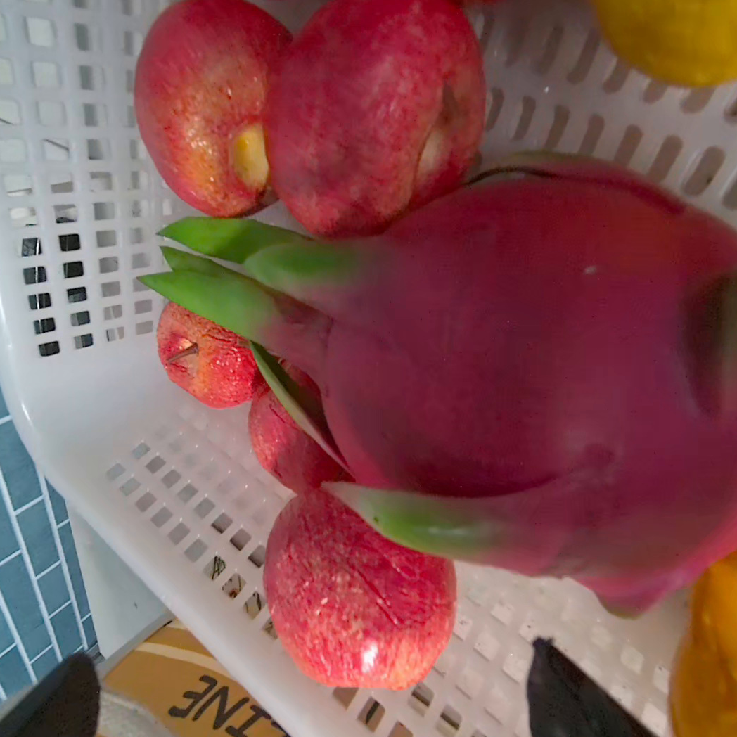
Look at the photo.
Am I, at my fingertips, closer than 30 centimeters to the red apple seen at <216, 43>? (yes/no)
Yes.
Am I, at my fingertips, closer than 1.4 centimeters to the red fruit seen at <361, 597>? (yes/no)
No.
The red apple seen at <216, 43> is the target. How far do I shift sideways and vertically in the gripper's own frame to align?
Left 2.2 centimeters, then up 11.1 centimeters.
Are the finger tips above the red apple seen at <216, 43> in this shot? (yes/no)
No.
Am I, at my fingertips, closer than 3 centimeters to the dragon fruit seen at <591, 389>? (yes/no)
No.
